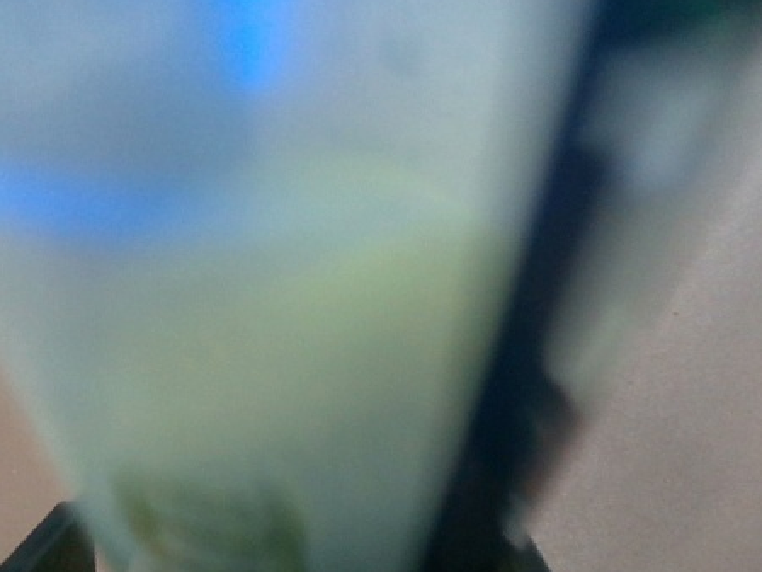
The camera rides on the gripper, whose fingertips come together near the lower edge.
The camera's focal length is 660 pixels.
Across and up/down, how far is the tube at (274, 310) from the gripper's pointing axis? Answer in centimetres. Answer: 1.2 centimetres left; 4.9 centimetres up
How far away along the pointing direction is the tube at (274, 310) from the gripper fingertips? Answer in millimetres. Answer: 101 millimetres
